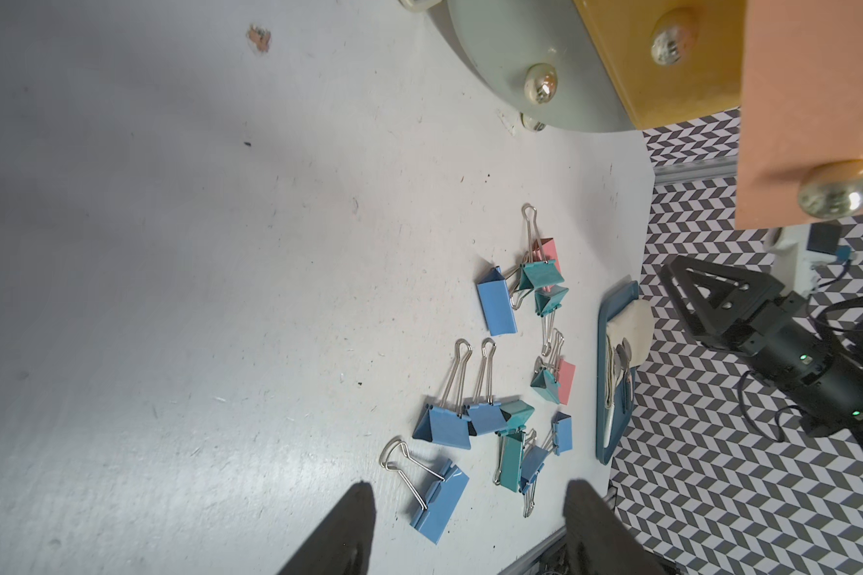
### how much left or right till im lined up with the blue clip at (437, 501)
left 1.3 centimetres

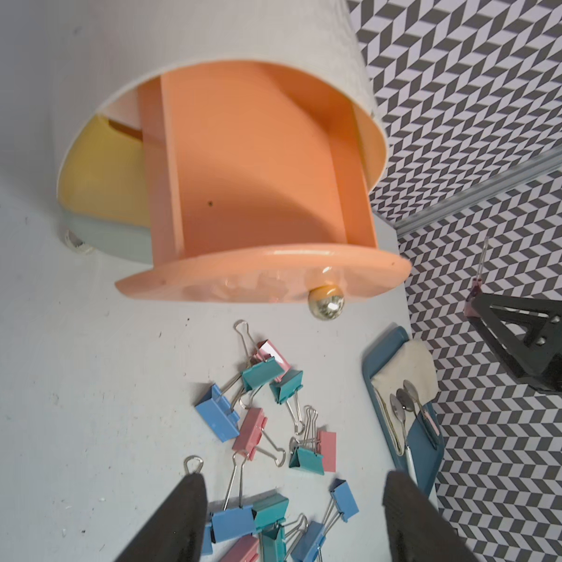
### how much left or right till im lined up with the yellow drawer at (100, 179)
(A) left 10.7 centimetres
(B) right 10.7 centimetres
A

